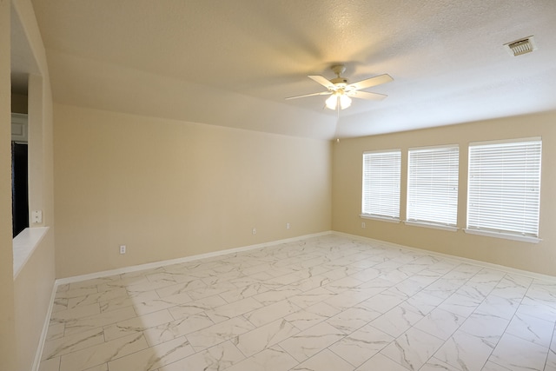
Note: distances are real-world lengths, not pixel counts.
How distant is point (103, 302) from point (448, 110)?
18.6 ft

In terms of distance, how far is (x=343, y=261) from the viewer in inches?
185

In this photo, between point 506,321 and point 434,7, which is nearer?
point 434,7

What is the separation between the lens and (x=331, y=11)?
2010 millimetres

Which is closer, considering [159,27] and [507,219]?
[159,27]

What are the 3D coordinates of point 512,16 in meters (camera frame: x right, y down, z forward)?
(1.84, -1.33, 2.04)

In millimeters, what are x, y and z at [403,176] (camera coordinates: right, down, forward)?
(2680, -185, 5520)

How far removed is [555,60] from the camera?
276 cm

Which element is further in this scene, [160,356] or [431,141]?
[431,141]

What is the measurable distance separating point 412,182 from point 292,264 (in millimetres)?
3090

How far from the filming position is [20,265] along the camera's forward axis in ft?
5.16

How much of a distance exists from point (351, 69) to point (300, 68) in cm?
60

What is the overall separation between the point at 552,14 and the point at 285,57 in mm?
2180

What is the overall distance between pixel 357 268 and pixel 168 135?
387 cm

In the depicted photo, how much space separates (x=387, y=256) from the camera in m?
4.95

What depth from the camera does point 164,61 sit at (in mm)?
2879

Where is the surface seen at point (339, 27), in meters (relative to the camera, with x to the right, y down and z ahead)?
(0.52, -1.35, 2.21)

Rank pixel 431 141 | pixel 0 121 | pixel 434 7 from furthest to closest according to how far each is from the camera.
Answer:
pixel 431 141, pixel 434 7, pixel 0 121

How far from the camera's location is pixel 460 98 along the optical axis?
388cm

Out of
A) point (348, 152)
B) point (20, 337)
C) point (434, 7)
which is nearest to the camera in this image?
point (20, 337)

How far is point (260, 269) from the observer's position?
13.8 feet

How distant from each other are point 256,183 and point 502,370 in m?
4.35

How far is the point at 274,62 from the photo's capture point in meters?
2.90
